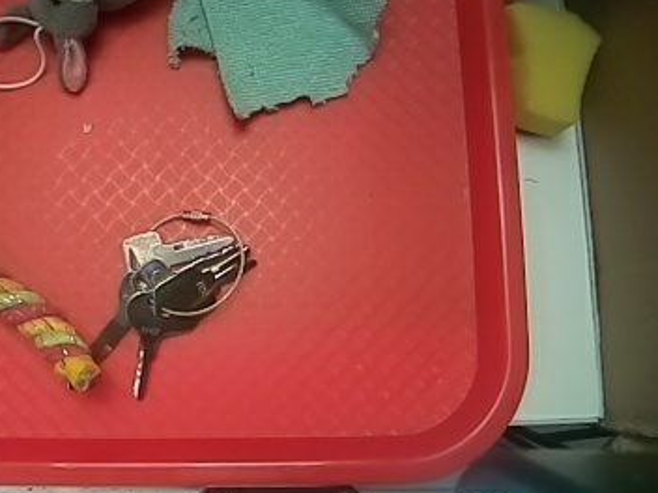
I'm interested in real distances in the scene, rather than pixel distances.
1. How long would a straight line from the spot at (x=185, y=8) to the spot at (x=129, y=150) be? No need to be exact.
I'd say 7 centimetres.
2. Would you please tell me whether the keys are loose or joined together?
The keys are joined together on a wire ring.
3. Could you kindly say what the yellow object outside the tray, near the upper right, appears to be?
A yellow sponge
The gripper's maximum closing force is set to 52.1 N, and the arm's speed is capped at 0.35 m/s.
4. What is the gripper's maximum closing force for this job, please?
52.1 N
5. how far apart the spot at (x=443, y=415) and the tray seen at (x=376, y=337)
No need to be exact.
approx 5 centimetres
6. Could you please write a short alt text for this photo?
A red tray holds several items, including a bunch of keys on a wire ring and a piece of teal cloth.
